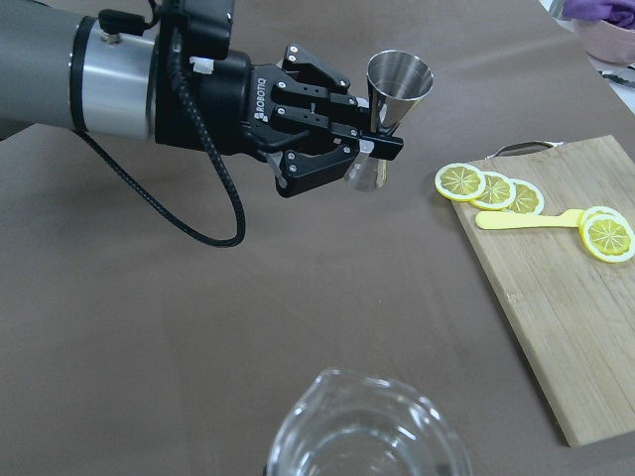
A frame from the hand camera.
**camera to pixel 240,375 distance pls**
It's 45.0 cm away.

**Work out how far pixel 85,274 is from pixel 443,458.**
Estimated: 41.3 cm.

**Say which is more distant from the camera: pixel 572,179 or pixel 443,458.**
Farther: pixel 572,179

**What's the distance from my viewpoint to pixel 85,274?**
It's about 50.9 cm away.

